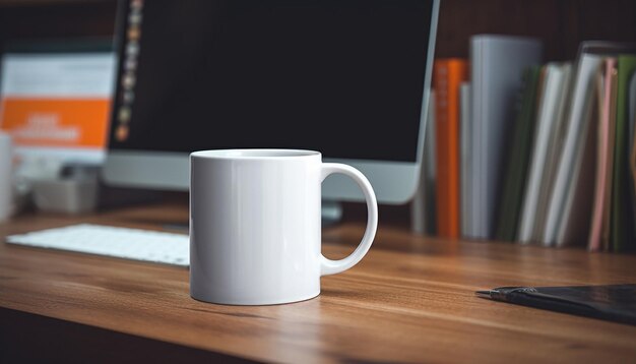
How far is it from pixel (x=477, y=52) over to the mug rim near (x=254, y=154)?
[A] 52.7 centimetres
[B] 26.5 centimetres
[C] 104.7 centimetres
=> B
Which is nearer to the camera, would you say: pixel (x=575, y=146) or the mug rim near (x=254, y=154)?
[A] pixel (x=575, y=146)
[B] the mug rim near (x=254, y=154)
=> B
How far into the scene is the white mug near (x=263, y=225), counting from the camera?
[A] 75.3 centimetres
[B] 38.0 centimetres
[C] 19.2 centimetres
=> A
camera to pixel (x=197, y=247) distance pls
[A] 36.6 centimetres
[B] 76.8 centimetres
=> B
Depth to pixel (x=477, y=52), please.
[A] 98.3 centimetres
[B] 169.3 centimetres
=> A
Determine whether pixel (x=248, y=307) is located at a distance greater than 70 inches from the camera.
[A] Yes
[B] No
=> B
